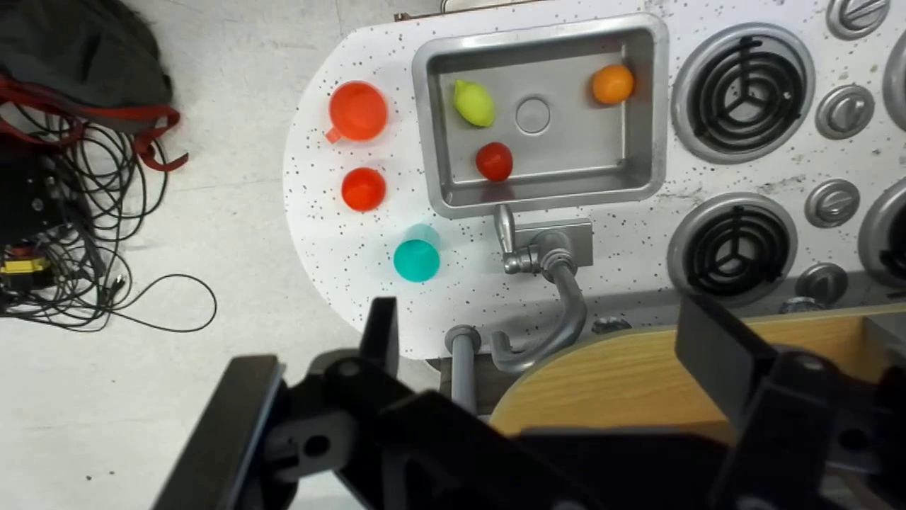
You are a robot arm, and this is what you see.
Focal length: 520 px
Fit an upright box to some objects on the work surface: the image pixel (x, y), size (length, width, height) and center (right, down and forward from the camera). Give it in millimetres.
- teal cup: [416, 258]; [45, 43, 70]; [-36, -6, 552] mm
- red cup: [363, 189]; [43, 43, 31]; [-92, -72, 551] mm

